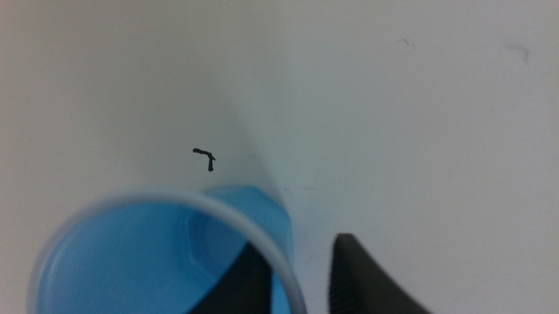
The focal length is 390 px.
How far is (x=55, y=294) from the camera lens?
15.5 cm

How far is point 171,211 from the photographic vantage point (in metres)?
0.168

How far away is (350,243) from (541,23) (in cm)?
12.4

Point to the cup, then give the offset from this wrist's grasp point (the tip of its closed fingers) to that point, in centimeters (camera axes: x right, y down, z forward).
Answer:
(131, 262), offset (-6.2, 0.8, 3.0)

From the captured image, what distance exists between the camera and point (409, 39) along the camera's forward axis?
0.166m

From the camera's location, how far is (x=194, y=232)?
17.4 centimetres

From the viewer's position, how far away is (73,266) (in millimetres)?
148

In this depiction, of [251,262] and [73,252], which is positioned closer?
[251,262]

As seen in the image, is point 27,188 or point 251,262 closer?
point 251,262

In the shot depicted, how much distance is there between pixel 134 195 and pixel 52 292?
0.174 ft

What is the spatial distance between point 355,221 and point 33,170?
0.502 feet

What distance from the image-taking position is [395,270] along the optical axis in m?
0.176

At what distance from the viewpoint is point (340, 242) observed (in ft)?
0.377

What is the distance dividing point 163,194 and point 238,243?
4.4cm

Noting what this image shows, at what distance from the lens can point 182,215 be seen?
172 millimetres

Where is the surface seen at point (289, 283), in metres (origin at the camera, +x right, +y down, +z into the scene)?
(0.005, 0.058, 0.181)

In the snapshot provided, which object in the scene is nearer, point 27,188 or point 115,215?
point 115,215

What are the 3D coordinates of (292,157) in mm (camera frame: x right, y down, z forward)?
(6, 1, 178)
